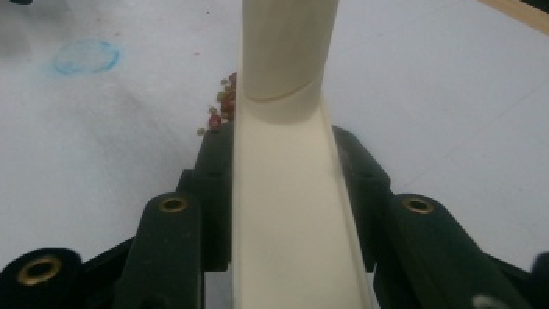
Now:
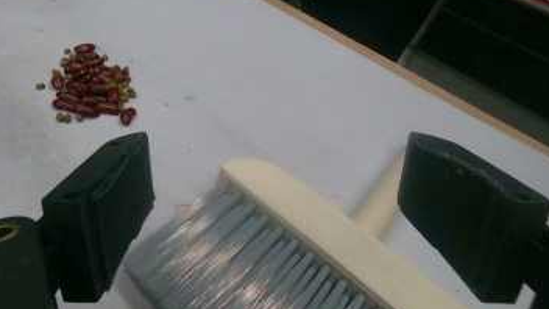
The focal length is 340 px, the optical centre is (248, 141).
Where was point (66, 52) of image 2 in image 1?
[222, 83]
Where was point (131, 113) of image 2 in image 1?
hidden
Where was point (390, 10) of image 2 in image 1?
out of view
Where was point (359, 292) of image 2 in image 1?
out of view
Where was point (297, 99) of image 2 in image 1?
[485, 136]
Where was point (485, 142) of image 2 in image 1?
out of view
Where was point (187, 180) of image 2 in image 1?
hidden
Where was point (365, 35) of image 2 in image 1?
out of view
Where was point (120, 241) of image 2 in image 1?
on the gripper
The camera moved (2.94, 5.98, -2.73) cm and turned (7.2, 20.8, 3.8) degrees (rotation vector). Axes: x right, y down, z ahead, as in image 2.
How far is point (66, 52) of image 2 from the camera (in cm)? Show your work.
Same point in image 1: (222, 83)
Lens distortion: small
Without the rotation = (222, 83) rotated by (-7.2, -20.8, -3.8) degrees = (87, 129)
Parallax in y = 129 - 52 = 77 px
Pixels from centre = 129 - 141 = -12 px
Depth = (focal length · move down - pixels from centre · move ahead) / parallax = (340 · 5.98 - (-12) · (-2.73)) / 77 = (2033.2 - 32.76) / 77 = 2000.44 / 77 = 26.0 cm
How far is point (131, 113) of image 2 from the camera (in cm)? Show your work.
Same point in image 1: hidden, so can't triangulate
Depth ≈ 22.8 cm
